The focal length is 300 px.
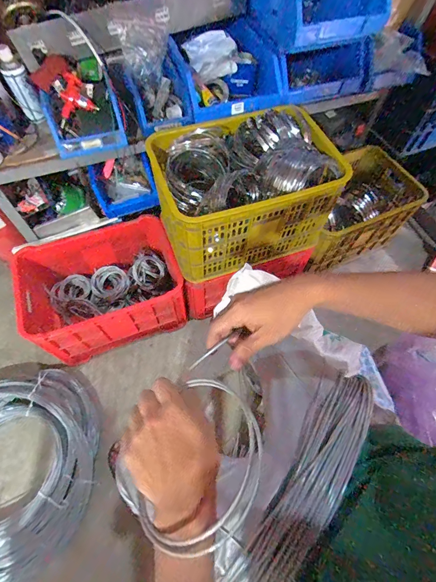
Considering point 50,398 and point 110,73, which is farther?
point 50,398

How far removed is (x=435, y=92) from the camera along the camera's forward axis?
1147 mm

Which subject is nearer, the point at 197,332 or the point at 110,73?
the point at 110,73

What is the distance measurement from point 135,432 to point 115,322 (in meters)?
0.787

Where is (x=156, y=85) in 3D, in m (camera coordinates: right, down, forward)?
(-0.195, -0.651, 0.958)

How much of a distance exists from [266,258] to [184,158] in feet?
1.413

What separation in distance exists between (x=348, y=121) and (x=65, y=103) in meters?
1.134

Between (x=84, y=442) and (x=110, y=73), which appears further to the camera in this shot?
(x=84, y=442)

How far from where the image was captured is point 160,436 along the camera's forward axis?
30.2 cm

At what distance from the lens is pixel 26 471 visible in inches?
40.11

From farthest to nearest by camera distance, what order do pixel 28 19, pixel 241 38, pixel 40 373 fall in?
pixel 40 373, pixel 241 38, pixel 28 19

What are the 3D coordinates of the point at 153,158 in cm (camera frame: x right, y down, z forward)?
(-18.5, -37.8, 86.5)

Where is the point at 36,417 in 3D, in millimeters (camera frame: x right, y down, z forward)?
(-654, 456, 1091)

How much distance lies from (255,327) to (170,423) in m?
0.142

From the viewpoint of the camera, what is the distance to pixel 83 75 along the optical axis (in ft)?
3.118

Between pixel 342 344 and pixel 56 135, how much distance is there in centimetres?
108.7

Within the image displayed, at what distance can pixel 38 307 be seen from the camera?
46.84 inches

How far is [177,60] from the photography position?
95.0 cm

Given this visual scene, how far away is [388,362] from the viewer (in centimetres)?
104.2

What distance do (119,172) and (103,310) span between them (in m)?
0.536

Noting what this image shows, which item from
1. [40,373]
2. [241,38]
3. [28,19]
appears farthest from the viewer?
[40,373]

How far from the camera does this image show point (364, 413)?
19.44 inches

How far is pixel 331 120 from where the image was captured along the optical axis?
1.350 metres
